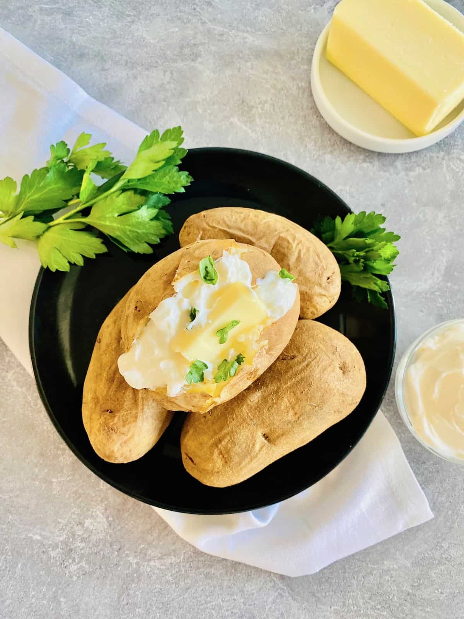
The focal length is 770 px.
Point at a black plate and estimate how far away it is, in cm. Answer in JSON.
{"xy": [111, 281], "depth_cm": 57.6}
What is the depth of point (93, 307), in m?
0.575
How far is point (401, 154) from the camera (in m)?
0.640
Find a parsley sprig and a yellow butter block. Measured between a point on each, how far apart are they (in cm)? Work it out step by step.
Parsley sprig: pixel (360, 252), depth ≈ 55.2 cm
Yellow butter block: pixel (219, 318), depth ≈ 46.5 cm
Difference across the image ≈ 11.1 cm
Depth difference = 55.2 - 46.5 = 8.7 cm
Distance = √(difference across the image² + depth difference²) = √(11.1² + 8.7²) = 14.1 cm
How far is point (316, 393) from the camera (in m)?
0.509
